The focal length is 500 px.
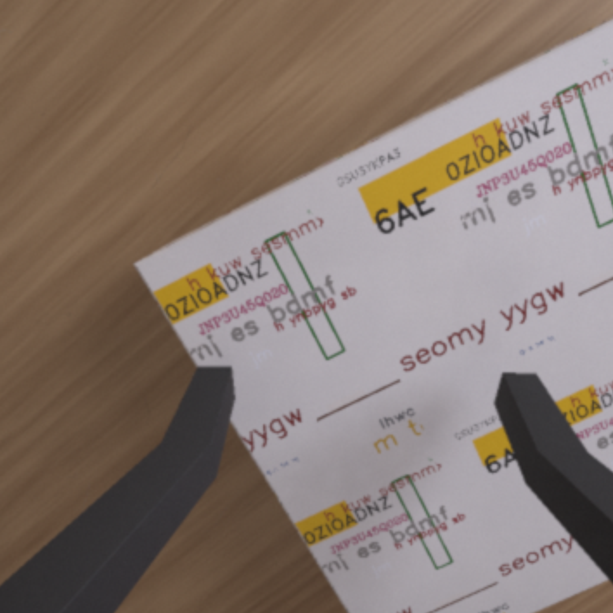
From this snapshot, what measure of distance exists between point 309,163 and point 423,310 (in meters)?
0.068

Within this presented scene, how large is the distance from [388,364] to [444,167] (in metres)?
0.054

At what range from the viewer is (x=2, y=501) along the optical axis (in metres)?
0.199

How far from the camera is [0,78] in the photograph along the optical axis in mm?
161

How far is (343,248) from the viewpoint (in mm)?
129

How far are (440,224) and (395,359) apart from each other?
39 millimetres

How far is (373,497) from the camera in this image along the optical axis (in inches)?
5.87

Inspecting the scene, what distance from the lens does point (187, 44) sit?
0.524ft

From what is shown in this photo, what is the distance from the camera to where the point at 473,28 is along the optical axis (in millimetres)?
161

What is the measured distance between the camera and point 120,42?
0.522ft

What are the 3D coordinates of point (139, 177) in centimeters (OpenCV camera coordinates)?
(-5.5, -4.3, 16.9)

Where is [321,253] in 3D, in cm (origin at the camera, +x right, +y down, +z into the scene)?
(0.4, -1.4, 12.9)

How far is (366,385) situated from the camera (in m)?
0.139
